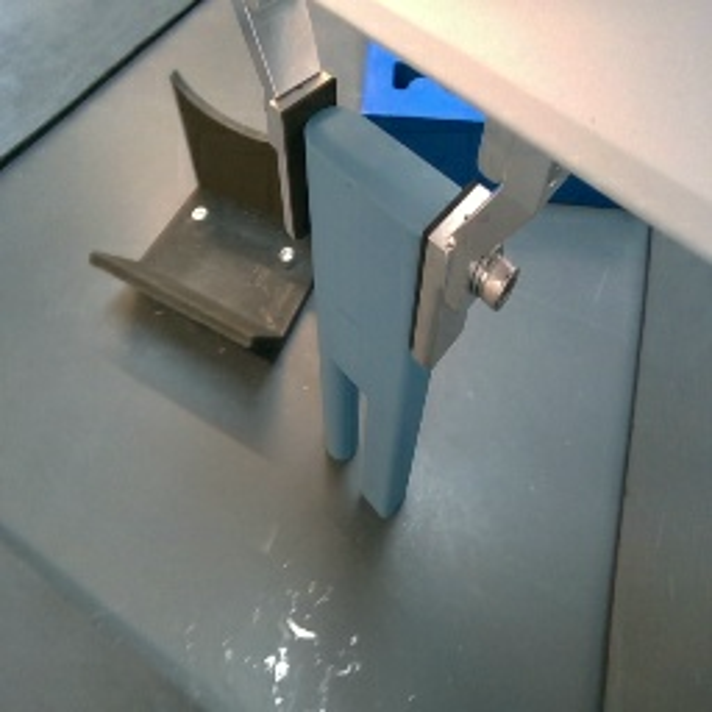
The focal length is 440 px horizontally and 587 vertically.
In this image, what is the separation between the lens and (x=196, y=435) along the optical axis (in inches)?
10.02

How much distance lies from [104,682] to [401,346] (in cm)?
16.3

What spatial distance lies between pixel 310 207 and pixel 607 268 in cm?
25.8

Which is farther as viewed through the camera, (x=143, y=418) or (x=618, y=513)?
(x=143, y=418)

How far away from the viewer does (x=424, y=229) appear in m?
0.115

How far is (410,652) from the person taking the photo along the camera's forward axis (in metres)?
0.203

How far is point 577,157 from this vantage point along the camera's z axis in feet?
0.224

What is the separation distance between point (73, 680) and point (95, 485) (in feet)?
0.275

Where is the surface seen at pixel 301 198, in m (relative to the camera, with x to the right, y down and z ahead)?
(-0.016, -0.040, 0.149)

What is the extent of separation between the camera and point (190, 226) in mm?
322

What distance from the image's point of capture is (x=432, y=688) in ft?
0.645

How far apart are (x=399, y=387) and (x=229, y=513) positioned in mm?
124

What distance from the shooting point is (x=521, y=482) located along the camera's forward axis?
24.0 centimetres

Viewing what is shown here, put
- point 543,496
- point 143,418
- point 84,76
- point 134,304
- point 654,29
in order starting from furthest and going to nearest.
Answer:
point 84,76 > point 134,304 > point 143,418 > point 543,496 > point 654,29

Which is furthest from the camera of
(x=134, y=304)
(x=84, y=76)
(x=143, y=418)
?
(x=84, y=76)

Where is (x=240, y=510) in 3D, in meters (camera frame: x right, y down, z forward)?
(-0.058, 0.063, 0.234)

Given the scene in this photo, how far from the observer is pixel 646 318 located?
10.94 inches

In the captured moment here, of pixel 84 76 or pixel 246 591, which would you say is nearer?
pixel 246 591

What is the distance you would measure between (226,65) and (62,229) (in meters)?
0.207

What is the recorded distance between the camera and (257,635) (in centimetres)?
20.7

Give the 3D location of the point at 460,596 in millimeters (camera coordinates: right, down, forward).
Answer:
(56, 90, 214)

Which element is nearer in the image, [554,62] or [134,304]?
[554,62]

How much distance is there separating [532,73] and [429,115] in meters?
0.261
